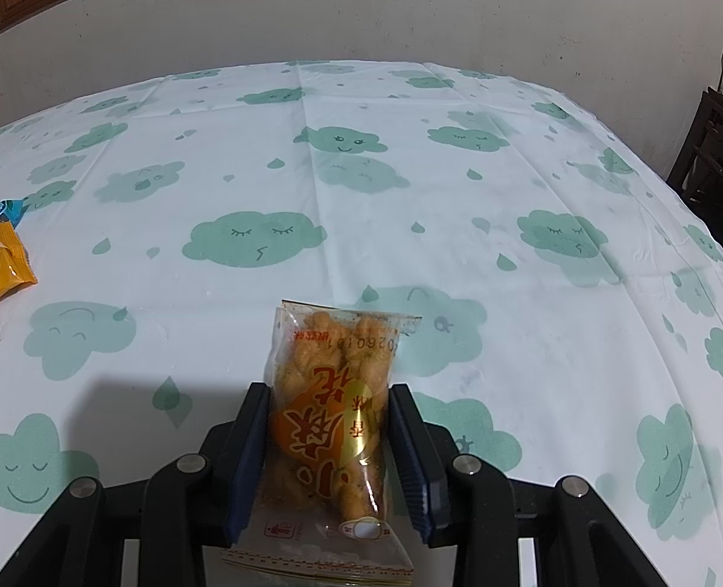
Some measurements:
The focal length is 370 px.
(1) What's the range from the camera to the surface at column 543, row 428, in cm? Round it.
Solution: 13 cm
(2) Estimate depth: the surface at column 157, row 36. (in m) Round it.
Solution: 0.77 m
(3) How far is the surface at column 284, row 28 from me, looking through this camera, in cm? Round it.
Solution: 84 cm
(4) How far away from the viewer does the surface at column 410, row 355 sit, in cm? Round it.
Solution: 15 cm
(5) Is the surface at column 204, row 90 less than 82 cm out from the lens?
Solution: Yes
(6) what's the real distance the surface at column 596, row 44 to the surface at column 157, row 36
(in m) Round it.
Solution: 1.49 m
